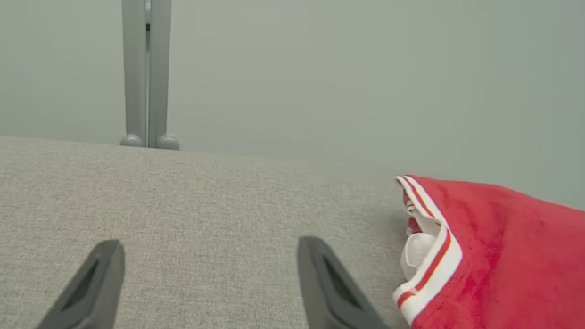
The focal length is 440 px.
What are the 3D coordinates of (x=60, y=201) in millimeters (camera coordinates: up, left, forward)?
(-26, 174, 304)

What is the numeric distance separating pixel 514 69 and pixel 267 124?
39.4 centimetres

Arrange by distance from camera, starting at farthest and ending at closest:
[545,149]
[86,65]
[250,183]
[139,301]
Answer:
[545,149], [86,65], [250,183], [139,301]

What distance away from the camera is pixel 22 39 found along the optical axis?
0.601 m

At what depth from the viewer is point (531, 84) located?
2.674ft

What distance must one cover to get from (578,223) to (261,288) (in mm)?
189

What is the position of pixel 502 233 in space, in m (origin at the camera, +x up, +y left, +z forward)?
(-0.041, -0.119, 0.283)

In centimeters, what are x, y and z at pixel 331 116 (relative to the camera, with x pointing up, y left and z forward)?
(7.6, -5.9, 76.2)

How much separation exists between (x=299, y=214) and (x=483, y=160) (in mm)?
606

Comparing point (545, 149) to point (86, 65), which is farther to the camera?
point (545, 149)

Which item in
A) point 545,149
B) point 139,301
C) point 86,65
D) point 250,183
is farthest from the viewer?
point 545,149

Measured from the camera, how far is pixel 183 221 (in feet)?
1.021

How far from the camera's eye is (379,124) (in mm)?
788

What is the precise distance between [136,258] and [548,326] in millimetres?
221

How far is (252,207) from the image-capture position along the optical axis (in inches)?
13.74

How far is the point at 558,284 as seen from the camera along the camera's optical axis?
249 millimetres

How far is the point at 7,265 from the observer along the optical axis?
0.232 m

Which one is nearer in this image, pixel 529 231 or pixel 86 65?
pixel 529 231

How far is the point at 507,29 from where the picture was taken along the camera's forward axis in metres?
0.761

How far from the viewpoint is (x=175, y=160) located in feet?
1.297

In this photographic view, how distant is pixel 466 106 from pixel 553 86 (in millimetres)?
142

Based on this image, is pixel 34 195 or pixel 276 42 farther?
pixel 276 42

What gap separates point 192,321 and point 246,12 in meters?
0.523
